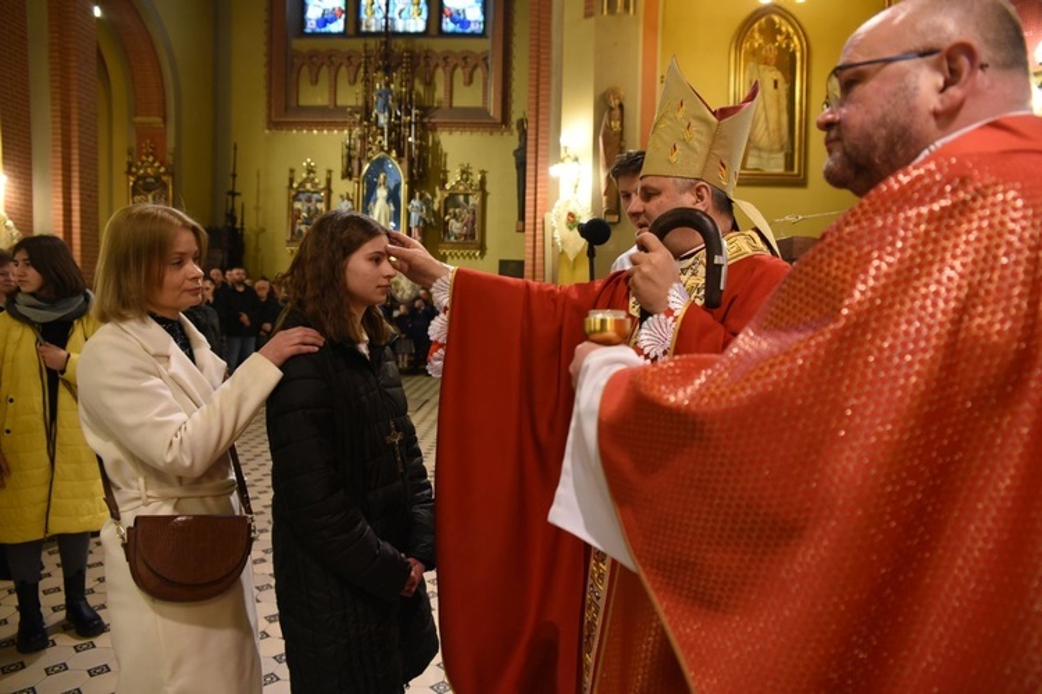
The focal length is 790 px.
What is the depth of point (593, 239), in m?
2.22
